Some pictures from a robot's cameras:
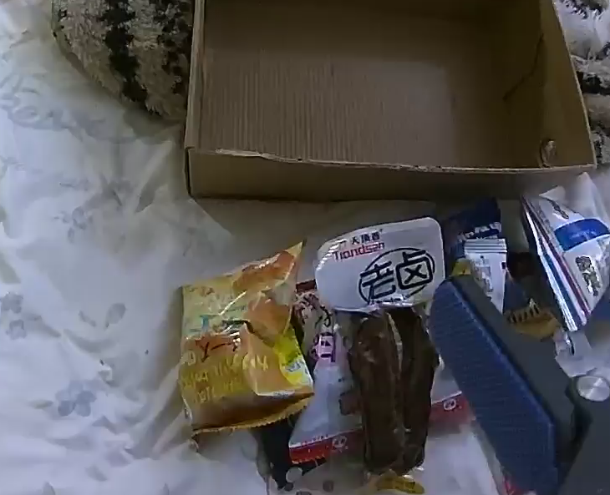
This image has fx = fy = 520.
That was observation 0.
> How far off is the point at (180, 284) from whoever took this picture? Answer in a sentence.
The distance from the camera to the point at (180, 284) is 31.3 cm.
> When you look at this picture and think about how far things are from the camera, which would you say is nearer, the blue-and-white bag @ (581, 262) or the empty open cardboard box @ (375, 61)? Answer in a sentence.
In the depth comparison of the blue-and-white bag @ (581, 262) and the empty open cardboard box @ (375, 61), the closer one is the blue-and-white bag.
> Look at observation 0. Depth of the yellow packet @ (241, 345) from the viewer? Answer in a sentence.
The yellow packet @ (241, 345) is at a depth of 23.5 cm.
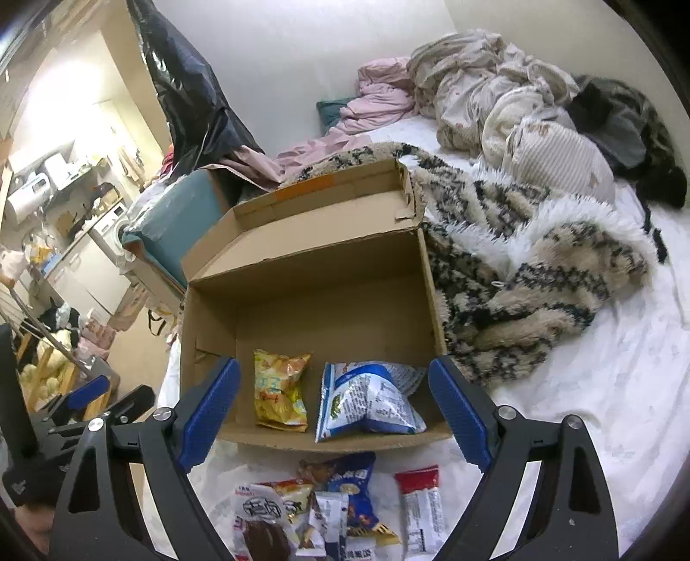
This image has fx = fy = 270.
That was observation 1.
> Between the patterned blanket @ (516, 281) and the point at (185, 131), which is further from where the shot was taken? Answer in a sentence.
Between the patterned blanket @ (516, 281) and the point at (185, 131), the one that lies farther from the camera is the point at (185, 131).
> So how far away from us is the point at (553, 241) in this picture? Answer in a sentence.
Along the camera's viewing axis, the point at (553, 241) is 21.6 cm out.
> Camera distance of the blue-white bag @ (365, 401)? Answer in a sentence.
The blue-white bag @ (365, 401) lies at roughly 22.0 cm from the camera.
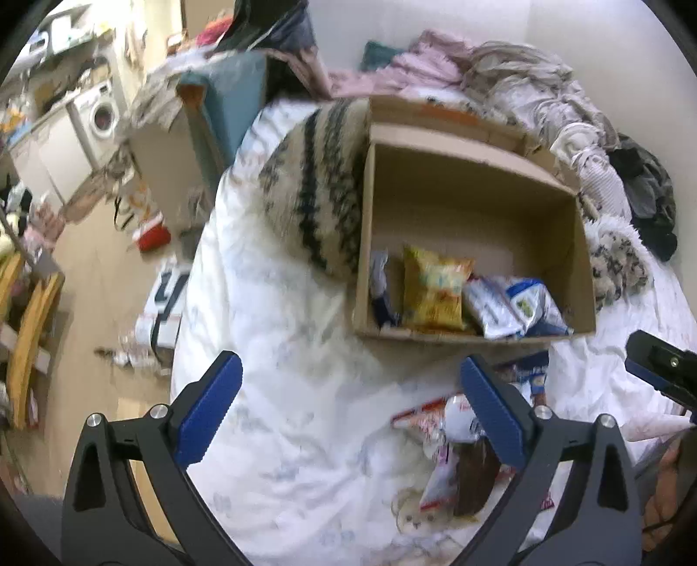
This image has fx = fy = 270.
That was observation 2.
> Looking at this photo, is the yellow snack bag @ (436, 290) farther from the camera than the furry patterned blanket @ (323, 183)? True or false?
false
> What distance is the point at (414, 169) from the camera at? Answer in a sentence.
The image puts the point at (414, 169) at a depth of 27.1 cm.
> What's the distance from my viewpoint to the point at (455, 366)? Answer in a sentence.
From where the picture was taken, the point at (455, 366) is about 26.8 cm away.
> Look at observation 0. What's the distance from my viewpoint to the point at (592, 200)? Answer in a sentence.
The camera is separated from the point at (592, 200) by 40.0 cm.
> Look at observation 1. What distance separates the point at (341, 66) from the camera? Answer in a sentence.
The depth of the point at (341, 66) is 115.6 cm.
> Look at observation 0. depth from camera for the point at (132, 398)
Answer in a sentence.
From where the picture was taken, the point at (132, 398) is about 26.9 cm away.
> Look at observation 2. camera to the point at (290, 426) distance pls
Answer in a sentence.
Relative to the camera, the point at (290, 426) sits at a depth of 22.4 cm.
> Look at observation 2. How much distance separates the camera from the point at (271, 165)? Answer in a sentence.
The camera is separated from the point at (271, 165) by 34.4 cm.
